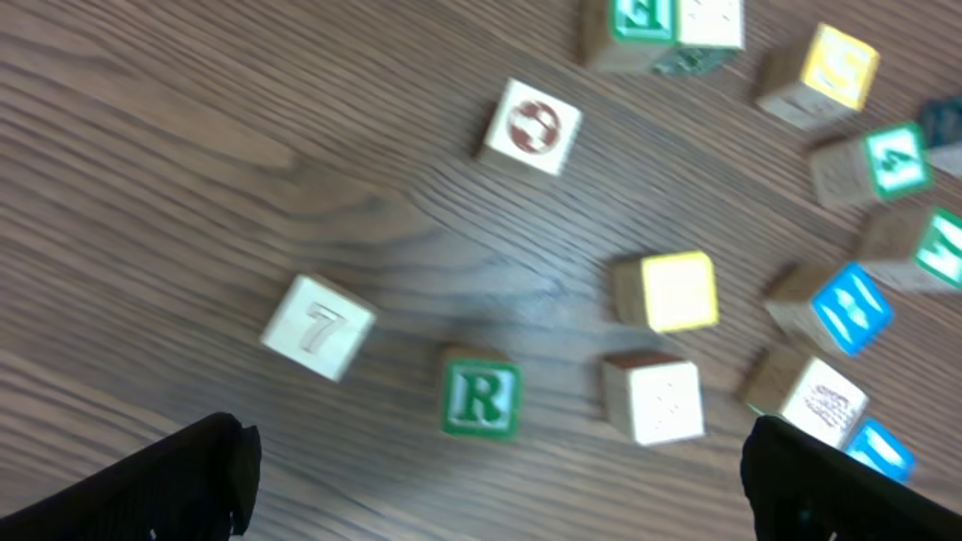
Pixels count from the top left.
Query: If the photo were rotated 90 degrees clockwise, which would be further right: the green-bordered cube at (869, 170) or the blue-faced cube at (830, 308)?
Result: the green-bordered cube
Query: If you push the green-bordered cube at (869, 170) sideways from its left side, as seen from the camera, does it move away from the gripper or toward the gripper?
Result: away from the gripper
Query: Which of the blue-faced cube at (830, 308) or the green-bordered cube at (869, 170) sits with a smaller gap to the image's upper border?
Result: the green-bordered cube
